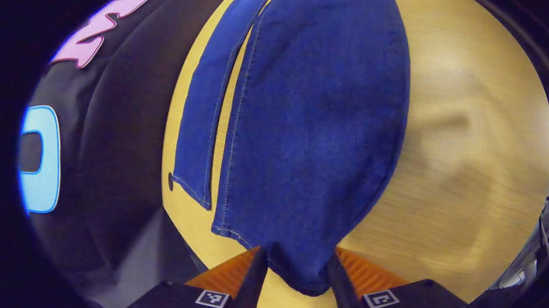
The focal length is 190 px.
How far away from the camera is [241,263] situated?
106mm

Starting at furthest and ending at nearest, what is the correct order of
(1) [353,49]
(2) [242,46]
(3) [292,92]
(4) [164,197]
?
(4) [164,197] → (2) [242,46] → (3) [292,92] → (1) [353,49]

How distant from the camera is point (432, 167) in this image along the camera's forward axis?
0.250 feet

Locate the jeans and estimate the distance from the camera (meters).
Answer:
[305, 116], 0.140 meters

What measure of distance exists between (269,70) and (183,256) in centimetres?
66.3

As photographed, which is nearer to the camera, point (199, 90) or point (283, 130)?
point (283, 130)

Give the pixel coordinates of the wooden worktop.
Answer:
[468, 145]

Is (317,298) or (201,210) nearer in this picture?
(317,298)

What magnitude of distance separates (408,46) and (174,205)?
0.530 metres

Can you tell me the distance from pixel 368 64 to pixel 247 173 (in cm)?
15.3

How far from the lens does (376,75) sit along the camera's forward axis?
9.9cm

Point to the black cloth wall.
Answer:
(112, 128)

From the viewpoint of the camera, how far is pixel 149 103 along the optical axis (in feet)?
1.619

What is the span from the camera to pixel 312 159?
131 millimetres

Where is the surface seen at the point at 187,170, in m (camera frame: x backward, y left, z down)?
(-0.327, 0.166, 0.033)

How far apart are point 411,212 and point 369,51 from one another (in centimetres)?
12.5

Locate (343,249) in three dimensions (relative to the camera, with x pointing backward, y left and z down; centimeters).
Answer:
(-10.9, -4.8, 7.7)

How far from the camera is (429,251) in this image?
0.220 ft

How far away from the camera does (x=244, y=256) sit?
0.116m

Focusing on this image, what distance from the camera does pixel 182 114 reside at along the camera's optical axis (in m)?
0.403
